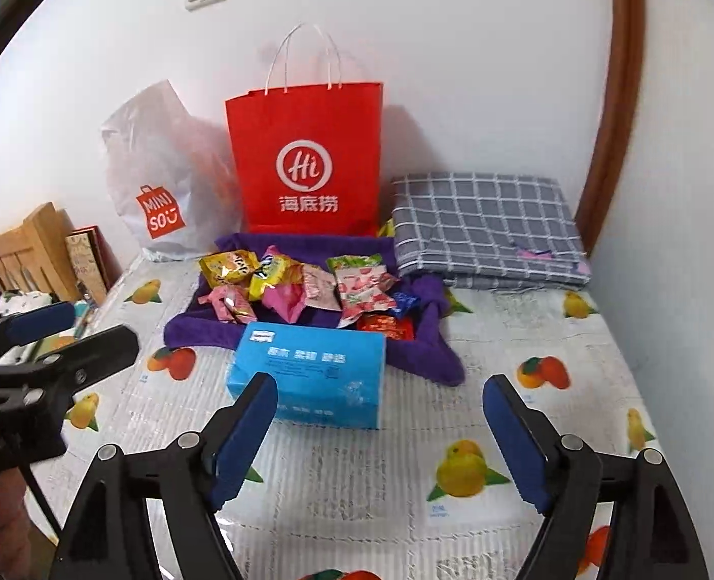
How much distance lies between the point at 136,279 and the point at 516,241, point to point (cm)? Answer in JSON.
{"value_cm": 69.7}

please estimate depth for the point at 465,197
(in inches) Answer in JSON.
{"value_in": 20.5}

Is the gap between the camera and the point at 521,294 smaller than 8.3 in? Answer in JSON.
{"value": false}

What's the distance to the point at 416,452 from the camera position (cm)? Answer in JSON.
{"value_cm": 27.9}

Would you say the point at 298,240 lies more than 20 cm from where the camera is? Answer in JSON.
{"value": true}

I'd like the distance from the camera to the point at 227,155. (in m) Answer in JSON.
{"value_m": 0.548}

